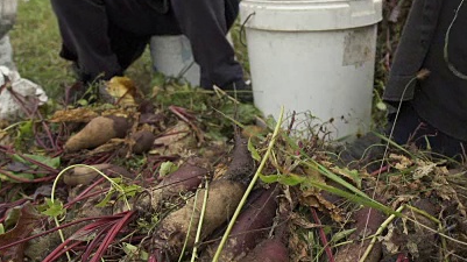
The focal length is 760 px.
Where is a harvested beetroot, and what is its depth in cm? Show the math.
Pixel: (212, 206)
Edges: (163, 250), (252, 157)
Size in pixels = sqrt((252 - 163)**2 + (250 - 157)**2) = 129 px
Physical size ~ 20.8 cm
Depth = focal length * physical size / size in pixels = 760 * 20.8 / 129 = 122.5 cm
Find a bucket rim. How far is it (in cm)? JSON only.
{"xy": [309, 1], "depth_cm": 165.4}
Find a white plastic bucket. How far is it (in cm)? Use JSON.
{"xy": [315, 59], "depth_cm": 169.6}
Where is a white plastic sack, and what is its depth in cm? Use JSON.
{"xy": [4, 96], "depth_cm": 187.1}
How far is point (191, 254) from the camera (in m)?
1.214
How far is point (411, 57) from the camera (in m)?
1.463
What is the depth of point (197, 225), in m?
1.214
